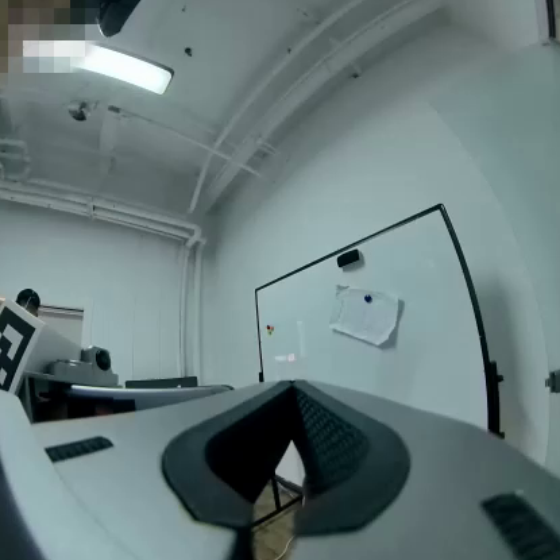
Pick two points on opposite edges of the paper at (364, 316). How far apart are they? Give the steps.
Real size ≈ 20.8 cm
Endpoints: (359, 339), (371, 291)
Size in pixels = √((371 - 359)² + (339 - 291)²) = 49 px
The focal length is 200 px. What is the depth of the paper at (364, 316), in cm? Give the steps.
Distance from the camera = focal length · real size / size in pixels = 200 · 20.8 / 49 = 84.9 cm
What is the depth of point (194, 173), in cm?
249.2
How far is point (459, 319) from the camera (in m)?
0.555
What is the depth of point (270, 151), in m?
2.095
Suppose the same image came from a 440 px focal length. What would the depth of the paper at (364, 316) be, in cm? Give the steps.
Distance from the camera = focal length · real size / size in pixels = 440 · 20.8 / 49 = 186.8 cm
